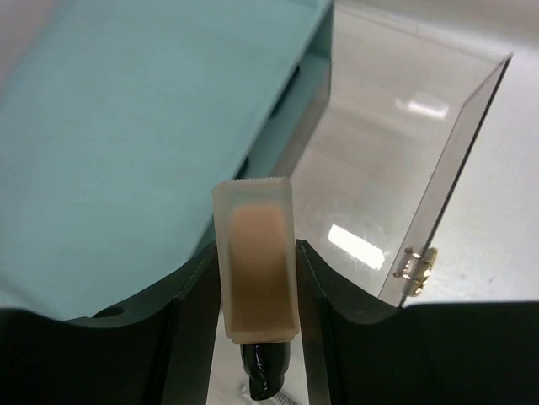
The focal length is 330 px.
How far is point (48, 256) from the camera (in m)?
0.242
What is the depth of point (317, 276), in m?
0.099
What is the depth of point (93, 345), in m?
0.046
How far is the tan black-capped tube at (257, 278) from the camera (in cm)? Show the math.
Real size ≈ 6.9 cm
Opposite edges: (251, 180), (261, 342)
Apparent size = sqrt((261 - 251)^2 + (342 - 180)^2) = 162 px
Depth = focal length * real size / apparent size = 330 * 6.9 / 162 = 14.1 cm
